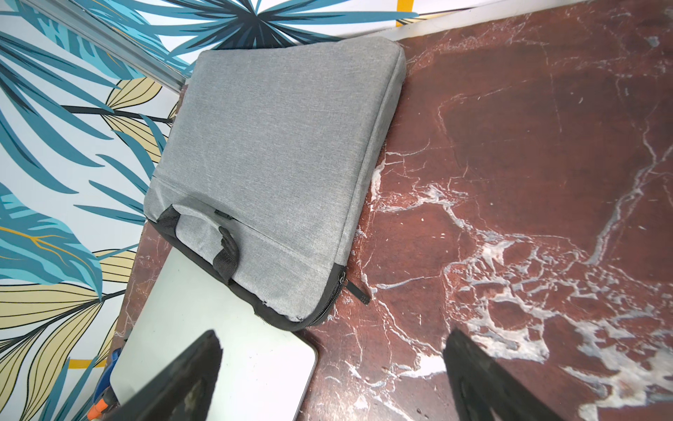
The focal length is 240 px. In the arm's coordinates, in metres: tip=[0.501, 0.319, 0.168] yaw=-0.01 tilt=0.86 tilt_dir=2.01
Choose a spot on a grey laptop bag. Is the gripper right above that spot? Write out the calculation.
Grey laptop bag: pixel (272, 145)
Going straight down, the gripper lands at: (403, 309)
Error right in the picture ≈ -0.141 m
Error up in the picture ≈ 0.176 m
Picture right, in the arm's axes = (cos(yaw), sin(yaw)) = (cos(-0.01), sin(-0.01)) = (1.000, -0.010)
Picture up, in the arm's axes = (-sin(yaw), cos(yaw)) = (0.010, 1.000)
Move = error right · picture right + error up · picture up = -0.141 · (1.000, -0.010) + 0.176 · (0.010, 1.000) = (-0.139, 0.177) m
Goal = tip + move = (0.501, 0.319) + (-0.139, 0.177) = (0.362, 0.496) m
Length of the move = √((-0.139)² + 0.177²) = 0.225 m
Lined up (within 0.02 m)? 0.225 ≥ 0.02, so no
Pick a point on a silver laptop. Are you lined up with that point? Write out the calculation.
Silver laptop: pixel (256, 365)
Going straight down, the gripper lands at: (403, 309)
Error right in the picture ≈ -0.168 m
Error up in the picture ≈ -0.064 m
Picture right, in the arm's axes = (cos(yaw), sin(yaw)) = (cos(-0.01), sin(-0.01)) = (1.000, -0.010)
Picture up, in the arm's axes = (-sin(yaw), cos(yaw)) = (0.010, 1.000)
Move = error right · picture right + error up · picture up = -0.168 · (1.000, -0.010) + (-0.064) · (0.010, 1.000) = (-0.169, -0.062) m
Goal = tip + move = (0.501, 0.319) + (-0.169, -0.062) = (0.332, 0.257) m
Length of the move = √((-0.169)² + (-0.062)²) = 0.180 m
Lined up (within 0.02 m)? 0.180 ≥ 0.02, so no
